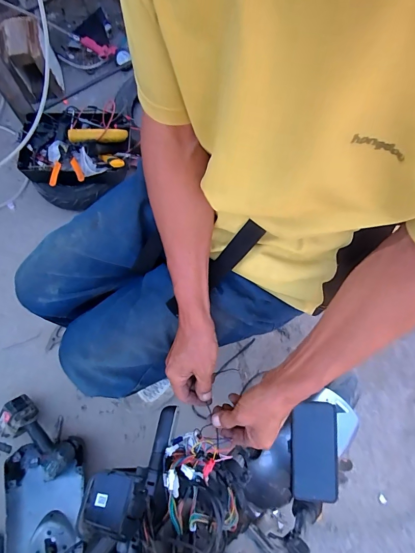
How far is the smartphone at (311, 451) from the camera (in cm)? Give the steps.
Opposite edges: (313, 401), (314, 502)
Actual size across the line of sight ~ 18.7 cm
Size in the image = sqrt((314 - 313)**2 + (502 - 401)**2) = 101 px
Focal length ~ 340 px
Distance = focal length * actual size / size in the image = 340 * 18.7 / 101 = 63.0 cm
